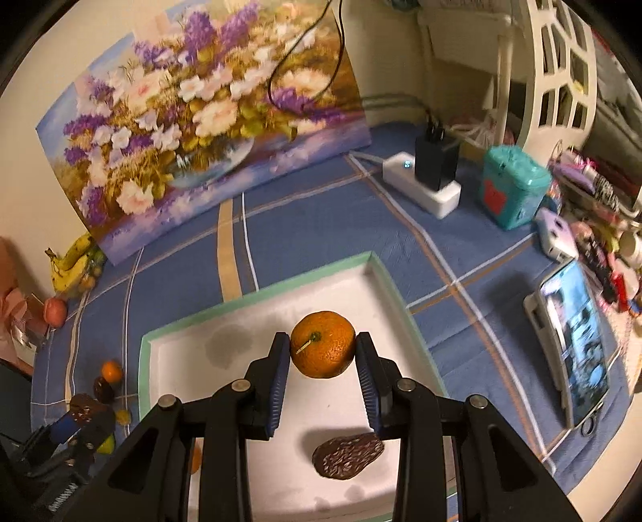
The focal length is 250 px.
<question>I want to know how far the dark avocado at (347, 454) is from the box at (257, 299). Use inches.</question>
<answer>6.7 inches</answer>
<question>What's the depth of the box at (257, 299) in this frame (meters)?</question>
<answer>0.246 meters</answer>
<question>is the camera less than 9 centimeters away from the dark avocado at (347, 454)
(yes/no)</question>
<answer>no</answer>
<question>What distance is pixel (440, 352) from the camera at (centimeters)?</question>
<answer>19.6 centimeters</answer>
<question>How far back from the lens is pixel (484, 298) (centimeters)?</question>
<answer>21.0 centimeters</answer>
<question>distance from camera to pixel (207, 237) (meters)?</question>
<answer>0.349 meters</answer>
